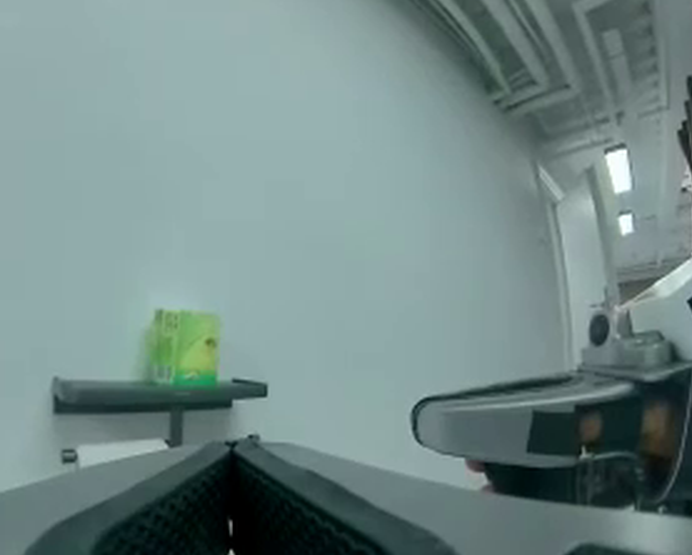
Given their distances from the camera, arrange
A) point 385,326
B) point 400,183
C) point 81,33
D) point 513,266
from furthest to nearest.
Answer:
point 513,266 > point 400,183 > point 385,326 > point 81,33

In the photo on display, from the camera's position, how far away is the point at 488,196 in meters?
1.770

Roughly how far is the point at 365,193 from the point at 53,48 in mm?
762

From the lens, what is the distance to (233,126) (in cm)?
66.6

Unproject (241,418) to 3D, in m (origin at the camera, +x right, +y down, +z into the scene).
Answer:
(-0.167, 0.242, 0.600)

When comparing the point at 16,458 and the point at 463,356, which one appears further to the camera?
the point at 463,356

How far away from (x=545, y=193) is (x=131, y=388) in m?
3.291

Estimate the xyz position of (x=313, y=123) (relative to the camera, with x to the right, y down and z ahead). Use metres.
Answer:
(-0.064, -0.362, 0.855)

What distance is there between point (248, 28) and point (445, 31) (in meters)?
1.552

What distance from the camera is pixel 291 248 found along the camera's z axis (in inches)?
29.05

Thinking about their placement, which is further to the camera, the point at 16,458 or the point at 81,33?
the point at 81,33

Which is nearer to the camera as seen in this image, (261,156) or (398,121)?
(261,156)

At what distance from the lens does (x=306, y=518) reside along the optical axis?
0.079 metres

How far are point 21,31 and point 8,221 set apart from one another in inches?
12.57

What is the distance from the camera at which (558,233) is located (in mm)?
3578

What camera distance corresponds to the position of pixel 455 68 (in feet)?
6.071

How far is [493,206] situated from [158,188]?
63.88 inches

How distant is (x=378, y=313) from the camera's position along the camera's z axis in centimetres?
94.0

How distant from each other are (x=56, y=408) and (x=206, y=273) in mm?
306

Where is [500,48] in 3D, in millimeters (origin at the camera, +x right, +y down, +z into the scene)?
(967, -1290, 2039)

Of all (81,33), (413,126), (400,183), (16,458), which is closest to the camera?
(16,458)

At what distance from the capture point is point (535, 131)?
3.181 meters

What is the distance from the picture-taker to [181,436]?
43.1cm
